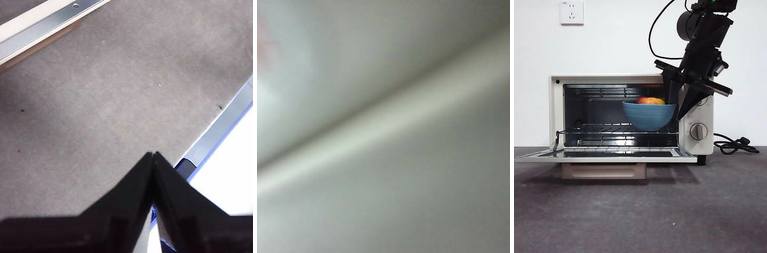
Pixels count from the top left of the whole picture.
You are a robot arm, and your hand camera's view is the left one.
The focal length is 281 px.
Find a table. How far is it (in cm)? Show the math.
Position in the image: (104, 98)
Edge pixels: (77, 27), (190, 146)
Apparent size = sqrt((190 - 77)^2 + (146 - 27)^2) = 164 px
True size: about 23.0 cm
Depth = focal length * true size / apparent size = 281 * 23.0 / 164 = 39.4 cm
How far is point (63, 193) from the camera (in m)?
0.324
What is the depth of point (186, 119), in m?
0.401
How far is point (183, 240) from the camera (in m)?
0.066
